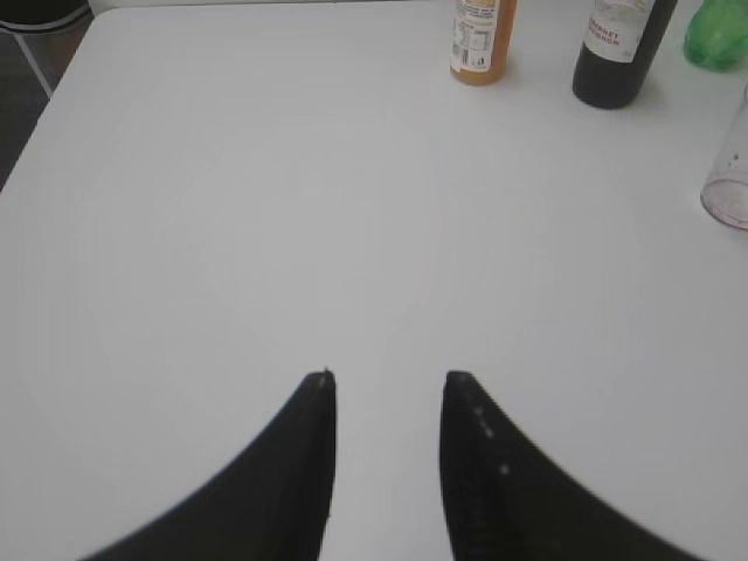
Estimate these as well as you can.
Right now, the red wine is 43.8 cm from the gripper tips.
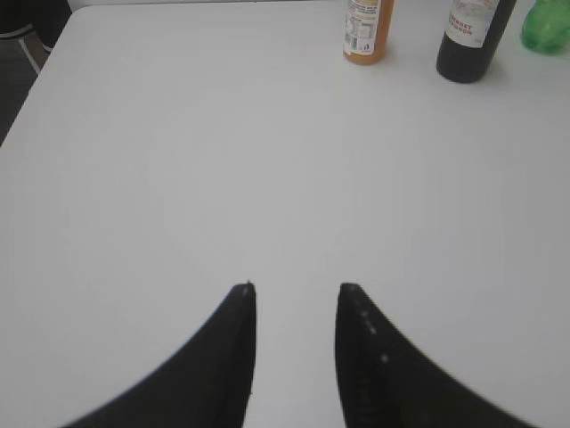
Right now, the red wine is 43.8 cm from the gripper tips.
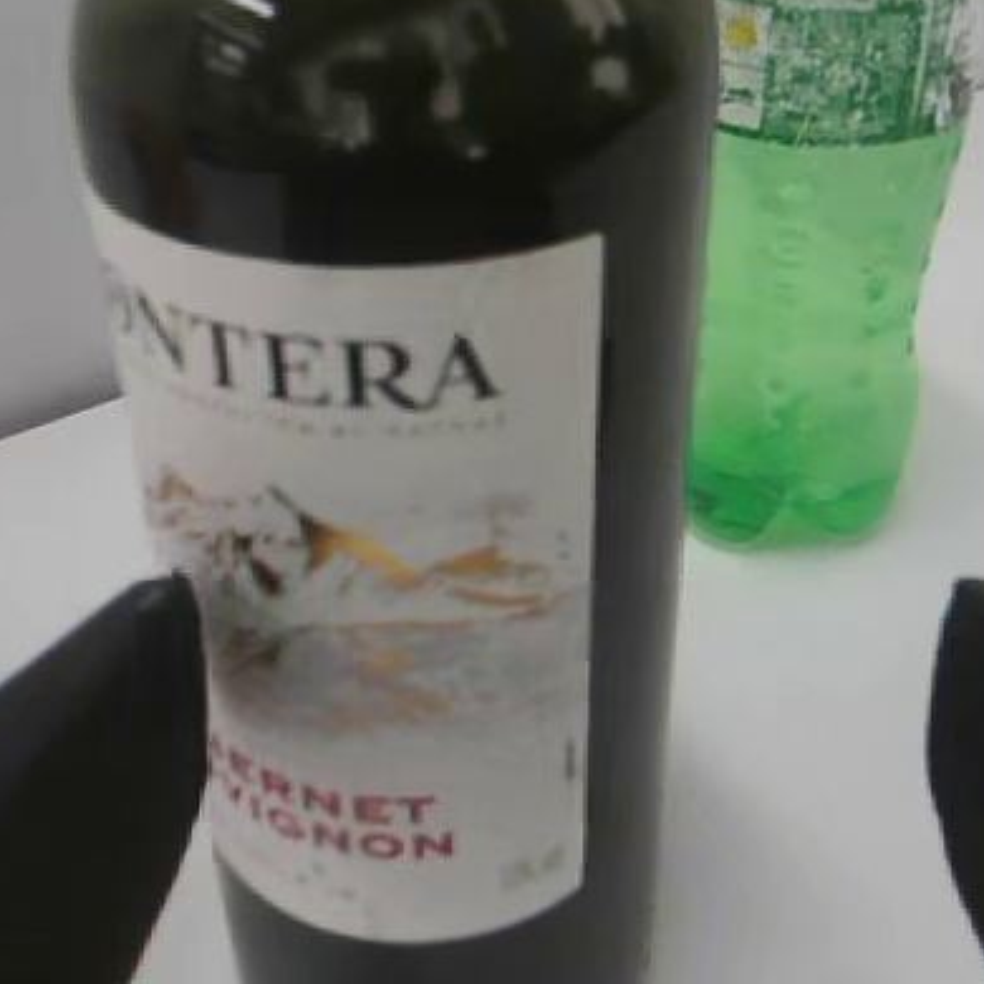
Right now, the red wine located at 397,18 is 6.4 cm from the gripper tips.
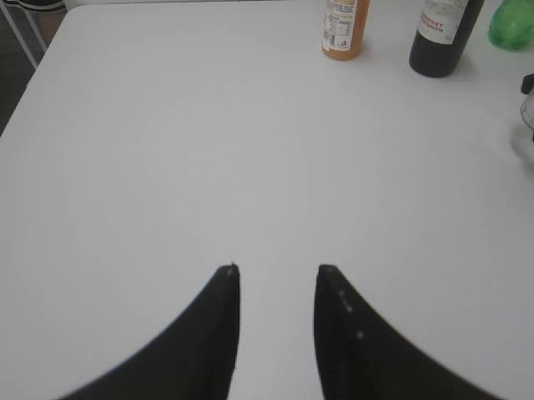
Right now, the red wine is 43.8 cm from the gripper tips.
